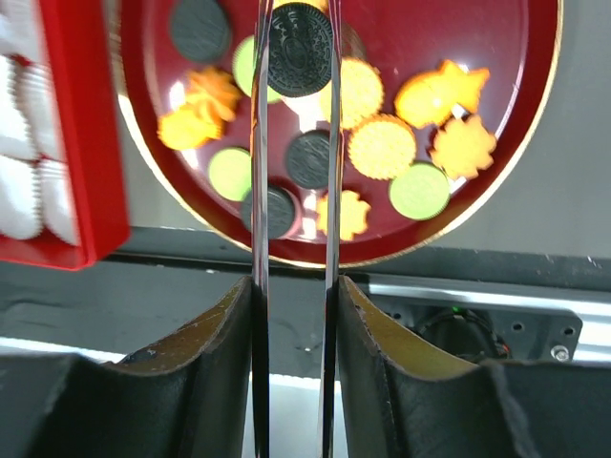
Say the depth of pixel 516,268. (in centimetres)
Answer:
Approximately 32.4 cm.
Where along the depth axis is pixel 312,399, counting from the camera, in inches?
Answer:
15.6 in from the camera.
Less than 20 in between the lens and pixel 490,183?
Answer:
yep
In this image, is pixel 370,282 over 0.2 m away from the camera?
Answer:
yep
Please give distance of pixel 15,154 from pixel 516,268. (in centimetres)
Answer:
~45.2 cm
